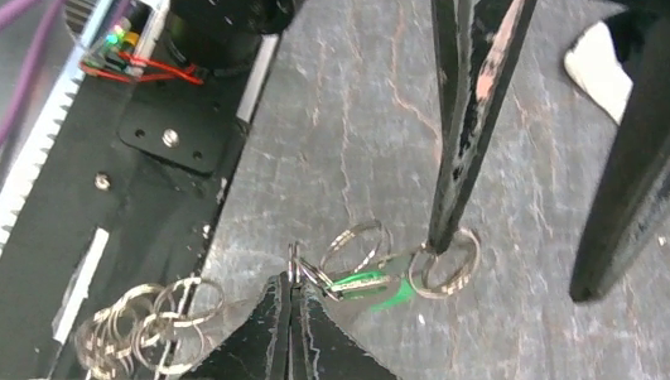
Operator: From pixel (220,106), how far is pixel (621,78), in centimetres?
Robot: approx. 37.1 cm
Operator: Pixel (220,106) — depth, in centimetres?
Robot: approx. 38.3 cm
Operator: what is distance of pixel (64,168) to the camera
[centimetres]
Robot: approx. 33.5 cm
